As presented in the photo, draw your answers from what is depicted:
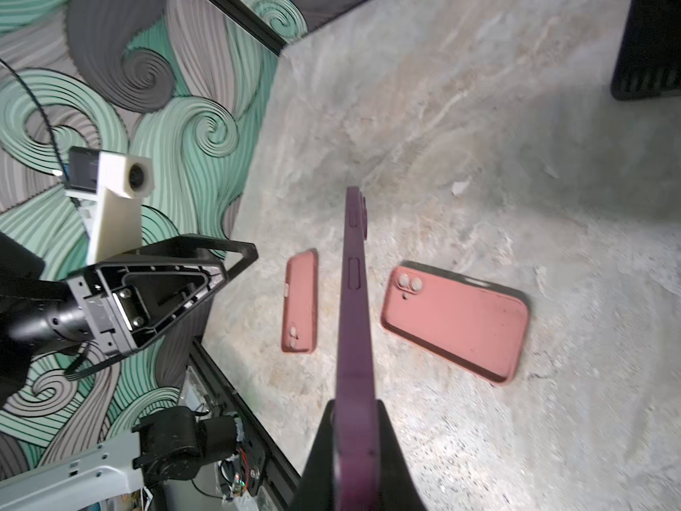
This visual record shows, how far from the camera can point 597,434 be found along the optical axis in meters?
0.20

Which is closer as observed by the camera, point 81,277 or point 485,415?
point 81,277

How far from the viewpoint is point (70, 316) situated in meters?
0.24

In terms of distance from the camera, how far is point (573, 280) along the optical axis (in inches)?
8.91

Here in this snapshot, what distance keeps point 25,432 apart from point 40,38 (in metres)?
0.68

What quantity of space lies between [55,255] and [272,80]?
600 millimetres

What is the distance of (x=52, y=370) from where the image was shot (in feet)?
1.96

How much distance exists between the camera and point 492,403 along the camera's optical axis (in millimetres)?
253

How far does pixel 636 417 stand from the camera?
0.619 feet

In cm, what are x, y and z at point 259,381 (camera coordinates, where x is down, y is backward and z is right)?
(20.6, -51.6, -14.0)

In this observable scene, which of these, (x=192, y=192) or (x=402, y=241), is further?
(x=192, y=192)

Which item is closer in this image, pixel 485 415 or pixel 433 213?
pixel 485 415

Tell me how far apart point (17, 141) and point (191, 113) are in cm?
28.7

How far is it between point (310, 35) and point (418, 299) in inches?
23.70

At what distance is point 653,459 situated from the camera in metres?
0.18

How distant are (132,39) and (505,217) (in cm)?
73.7

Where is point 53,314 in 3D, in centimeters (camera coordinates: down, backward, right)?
(4.4, -24.3, -23.0)

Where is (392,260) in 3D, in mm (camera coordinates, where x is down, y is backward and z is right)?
(5, -360, 67)

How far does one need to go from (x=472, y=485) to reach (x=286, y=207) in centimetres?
47.3

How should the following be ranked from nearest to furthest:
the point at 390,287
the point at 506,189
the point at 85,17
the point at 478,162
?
1. the point at 506,189
2. the point at 478,162
3. the point at 390,287
4. the point at 85,17

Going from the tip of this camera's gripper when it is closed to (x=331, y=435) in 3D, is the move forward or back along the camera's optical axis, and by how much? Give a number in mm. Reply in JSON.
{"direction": "back", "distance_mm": 20}

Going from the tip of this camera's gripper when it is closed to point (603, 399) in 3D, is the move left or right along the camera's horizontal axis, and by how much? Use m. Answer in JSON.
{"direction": "right", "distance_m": 0.189}

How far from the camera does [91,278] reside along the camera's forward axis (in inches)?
8.44

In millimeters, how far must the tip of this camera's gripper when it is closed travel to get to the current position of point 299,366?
376

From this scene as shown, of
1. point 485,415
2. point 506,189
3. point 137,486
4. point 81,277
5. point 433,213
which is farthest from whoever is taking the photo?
point 137,486

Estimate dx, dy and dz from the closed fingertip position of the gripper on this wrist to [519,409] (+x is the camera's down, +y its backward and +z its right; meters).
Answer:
(0.073, -0.143, 0.148)

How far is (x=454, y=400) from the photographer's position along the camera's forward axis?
0.909 ft
